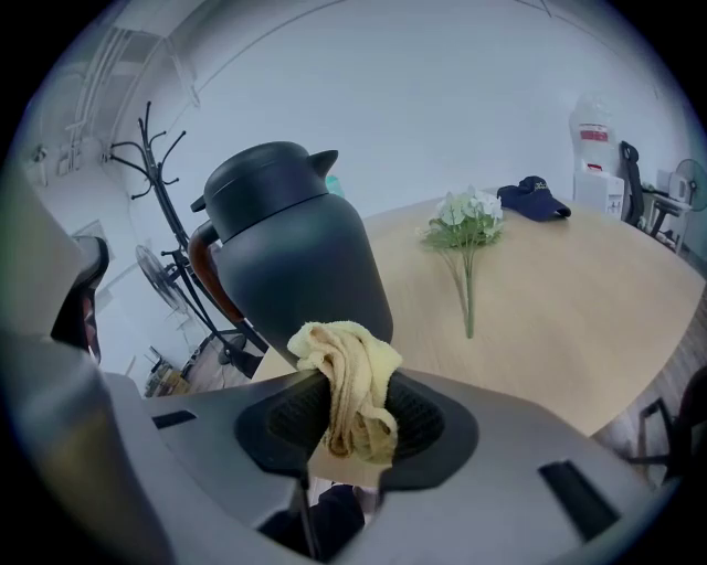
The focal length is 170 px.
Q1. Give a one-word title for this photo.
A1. Wiping

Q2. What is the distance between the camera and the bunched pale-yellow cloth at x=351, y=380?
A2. Looks like 4 inches.

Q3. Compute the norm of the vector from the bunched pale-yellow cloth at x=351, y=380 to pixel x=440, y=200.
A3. I get 39 inches.

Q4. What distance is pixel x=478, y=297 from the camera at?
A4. Depth: 8 inches.

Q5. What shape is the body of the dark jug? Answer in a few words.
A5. Rounded, widening towards the base

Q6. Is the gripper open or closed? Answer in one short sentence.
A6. The gripper is closed on a bunched cloth.

